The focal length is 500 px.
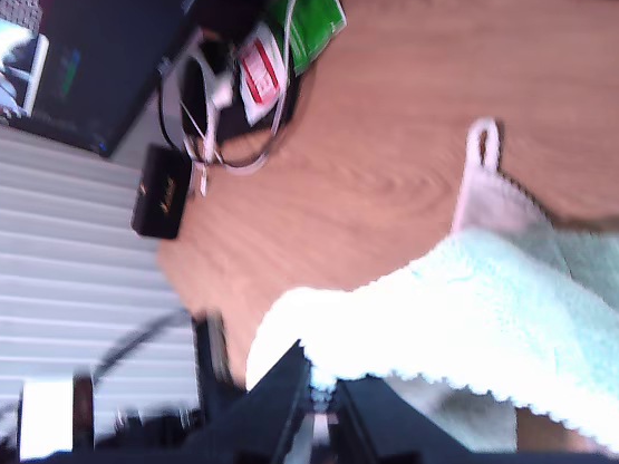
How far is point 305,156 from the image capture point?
0.555 m

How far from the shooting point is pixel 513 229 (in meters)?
0.306

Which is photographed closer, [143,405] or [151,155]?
[151,155]

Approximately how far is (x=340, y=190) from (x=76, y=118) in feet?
1.570

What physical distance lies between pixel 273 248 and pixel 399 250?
0.214 metres

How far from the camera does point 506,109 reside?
0.333 m

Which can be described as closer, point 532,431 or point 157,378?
point 532,431

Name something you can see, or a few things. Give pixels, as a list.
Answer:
- tea towel (483, 329)

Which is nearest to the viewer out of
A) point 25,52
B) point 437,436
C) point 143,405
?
point 437,436

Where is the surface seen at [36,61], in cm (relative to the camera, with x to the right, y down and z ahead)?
(-33.6, -20.9, 63.0)

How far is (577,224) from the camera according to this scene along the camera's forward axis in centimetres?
27.8

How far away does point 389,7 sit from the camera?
1.535 feet

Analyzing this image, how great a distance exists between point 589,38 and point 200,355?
287mm

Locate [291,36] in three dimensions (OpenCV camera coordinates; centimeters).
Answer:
(-2.0, -22.0, 57.4)

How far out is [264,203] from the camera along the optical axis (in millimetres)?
621

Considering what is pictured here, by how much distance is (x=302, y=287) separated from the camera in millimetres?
512

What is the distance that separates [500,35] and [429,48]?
0.231 ft

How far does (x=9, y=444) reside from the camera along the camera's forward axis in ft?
0.700
